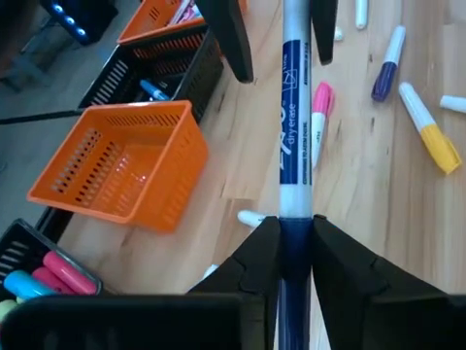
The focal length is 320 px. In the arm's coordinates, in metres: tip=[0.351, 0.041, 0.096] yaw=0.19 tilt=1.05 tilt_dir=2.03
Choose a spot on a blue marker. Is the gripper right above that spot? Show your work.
Blue marker: pixel (289, 126)
Going straight down, the gripper lands at: (297, 232)
Gap right in the picture ≈ 0.009 m (measured parallel to the ground, though from here the point appears left of the landing spot)
Gap up in the picture ≈ 0.025 m
Picture right, in the arm's axes = (cos(yaw), sin(yaw)) = (cos(0.19), sin(0.19)) = (0.982, 0.189)
Picture up, in the arm's axes = (-sin(yaw), cos(yaw)) = (-0.189, 0.982)
Move = gap right * picture right + gap up * picture up = 0.009 * (0.982, 0.189) + 0.025 * (-0.189, 0.982) = (0.004, 0.026) m
Goal = tip + move = (0.351, 0.041) + (0.004, 0.026) = (0.355, 0.067) m
Length of the move = sqrt(0.004^2 + 0.026^2) = 0.026 m
Lined up (within 0.02 m)? 0.026 >= 0.02, so no
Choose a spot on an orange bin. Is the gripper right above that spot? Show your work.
Orange bin: pixel (115, 166)
Going straight down, the gripper lands at: (297, 232)
Gap right in the picture ≈ -0.240 m
Gap up in the picture ≈ 0.171 m
Picture right, in the arm's axes = (cos(yaw), sin(yaw)) = (cos(0.19), sin(0.19)) = (0.982, 0.189)
Picture up, in the arm's axes = (-sin(yaw), cos(yaw)) = (-0.189, 0.982)
Move = gap right * picture right + gap up * picture up = -0.240 * (0.982, 0.189) + 0.171 * (-0.189, 0.982) = (-0.268, 0.123) m
Goal = tip + move = (0.351, 0.041) + (-0.268, 0.123) = (0.083, 0.164) m
Length of the move = sqrt((-0.268)^2 + 0.123^2) = 0.295 m
Lined up (within 0.02 m)? 0.295 >= 0.02, so no
